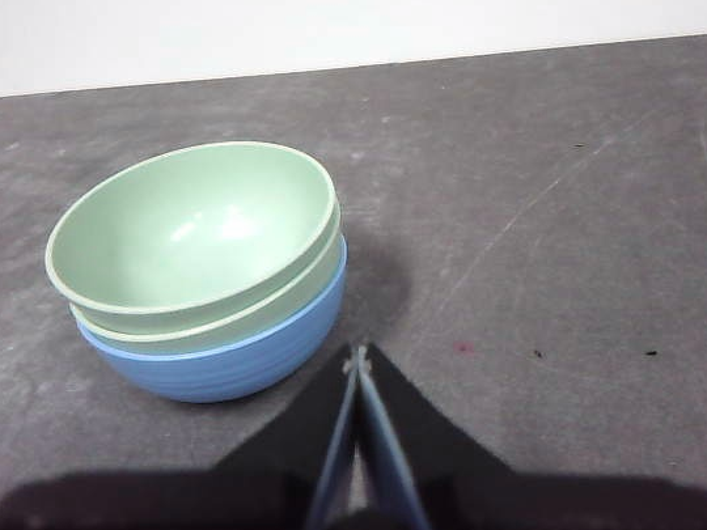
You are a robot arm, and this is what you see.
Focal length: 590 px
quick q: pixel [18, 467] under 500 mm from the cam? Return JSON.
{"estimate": true}
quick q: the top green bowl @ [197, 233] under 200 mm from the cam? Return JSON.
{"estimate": false}
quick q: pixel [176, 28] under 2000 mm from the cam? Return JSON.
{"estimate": true}
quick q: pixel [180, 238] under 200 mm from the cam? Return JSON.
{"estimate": false}
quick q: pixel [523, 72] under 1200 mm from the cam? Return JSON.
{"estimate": true}
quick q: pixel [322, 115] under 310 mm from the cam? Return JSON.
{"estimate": false}
